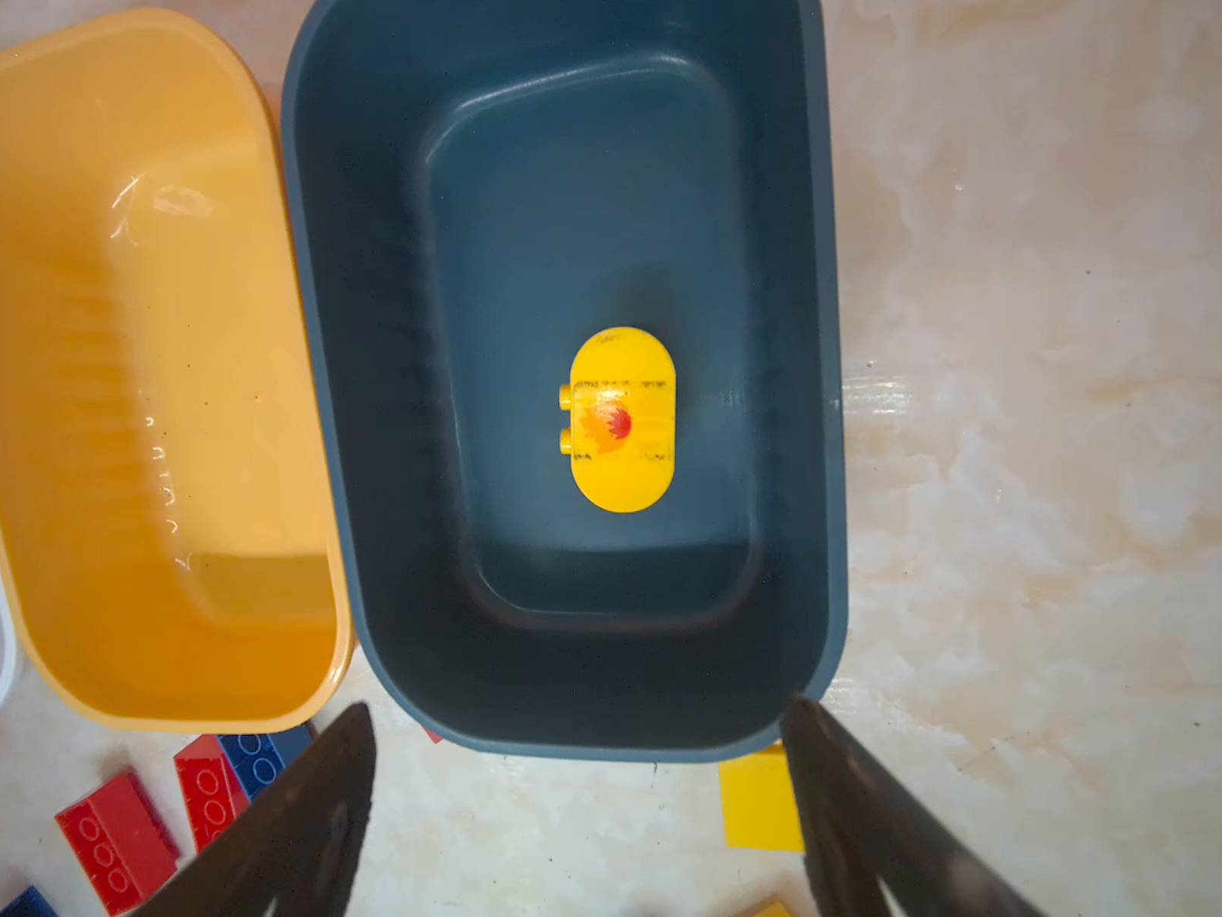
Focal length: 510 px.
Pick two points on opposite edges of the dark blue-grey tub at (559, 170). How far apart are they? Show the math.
Real size ~ 16.3 cm
Edge pixels: (317, 387), (838, 369)
Size in pixels = sqrt((838 - 317)**2 + (387 - 369)**2) = 521 px
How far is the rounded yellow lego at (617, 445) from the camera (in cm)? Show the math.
Real size ~ 6.3 cm
Edge pixels: (617, 328), (617, 512)
Size in pixels = 512 - 328 = 184 px
Depth = focal length * real size / size in pixels = 510 * 6.3 / 184 = 17.5 cm
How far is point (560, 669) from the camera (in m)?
0.210
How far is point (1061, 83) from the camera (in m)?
0.177
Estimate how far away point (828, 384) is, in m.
0.142
